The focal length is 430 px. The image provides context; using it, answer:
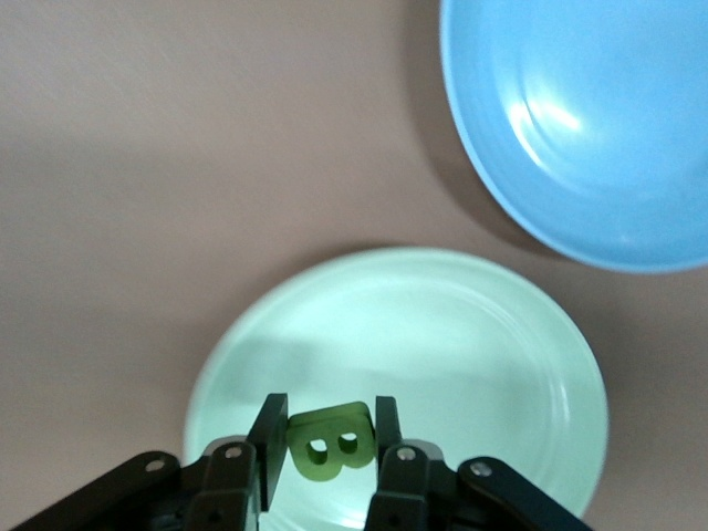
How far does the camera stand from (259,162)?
7.65 inches

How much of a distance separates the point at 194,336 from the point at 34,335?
75 mm

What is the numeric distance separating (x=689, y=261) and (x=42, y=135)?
29.7 centimetres

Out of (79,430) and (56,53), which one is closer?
(56,53)

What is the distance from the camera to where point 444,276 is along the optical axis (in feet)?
0.640

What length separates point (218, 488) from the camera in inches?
3.85

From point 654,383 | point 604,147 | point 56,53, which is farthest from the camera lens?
point 654,383

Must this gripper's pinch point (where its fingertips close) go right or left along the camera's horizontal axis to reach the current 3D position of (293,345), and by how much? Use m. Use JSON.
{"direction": "left", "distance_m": 0.020}

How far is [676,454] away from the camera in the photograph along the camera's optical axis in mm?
247

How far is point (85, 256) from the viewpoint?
0.198 meters

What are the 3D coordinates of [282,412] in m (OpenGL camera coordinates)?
(-0.026, -0.049, -0.149)

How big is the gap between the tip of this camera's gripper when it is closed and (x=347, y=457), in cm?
1.5

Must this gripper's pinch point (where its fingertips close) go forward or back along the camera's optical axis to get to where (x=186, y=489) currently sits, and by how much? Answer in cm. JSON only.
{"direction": "back", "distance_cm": 5.6}

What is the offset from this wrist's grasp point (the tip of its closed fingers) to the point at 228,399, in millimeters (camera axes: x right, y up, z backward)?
(-48, 3, -30)

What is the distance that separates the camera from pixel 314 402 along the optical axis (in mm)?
216

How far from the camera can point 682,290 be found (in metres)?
0.225

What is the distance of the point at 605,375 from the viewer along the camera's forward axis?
0.761 feet

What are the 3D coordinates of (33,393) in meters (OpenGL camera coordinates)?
(-0.160, -0.061, -0.210)

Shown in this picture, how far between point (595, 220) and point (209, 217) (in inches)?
7.17

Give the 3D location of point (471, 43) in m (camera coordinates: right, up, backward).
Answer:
(0.048, 0.096, -0.180)

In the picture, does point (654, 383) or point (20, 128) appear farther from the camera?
point (654, 383)

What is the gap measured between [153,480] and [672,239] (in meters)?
0.234

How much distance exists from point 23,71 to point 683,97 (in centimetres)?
29.4

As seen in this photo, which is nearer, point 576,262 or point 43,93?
point 43,93

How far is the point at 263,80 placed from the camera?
0.187 m

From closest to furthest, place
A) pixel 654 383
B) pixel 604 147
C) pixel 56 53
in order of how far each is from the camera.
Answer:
1. pixel 56 53
2. pixel 604 147
3. pixel 654 383

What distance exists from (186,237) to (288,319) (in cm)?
6.1
